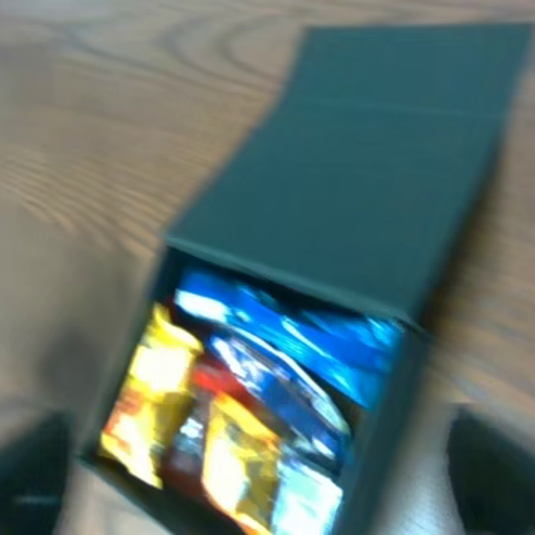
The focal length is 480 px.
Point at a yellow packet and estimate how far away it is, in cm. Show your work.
Location: (146, 421)
Edge pixels: (127, 470), (179, 329)
Span in the image = √((179 − 127)² + (470 − 329)²) = 150 px
Physical span ≈ 11.2 cm
Depth = focal length × physical span / span in the image = 480 × 11.2 / 150 = 35.8 cm
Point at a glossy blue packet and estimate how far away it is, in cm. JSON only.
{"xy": [338, 342], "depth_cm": 30.3}
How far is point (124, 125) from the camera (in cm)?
55.8
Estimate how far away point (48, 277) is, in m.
0.561
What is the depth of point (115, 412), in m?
0.367
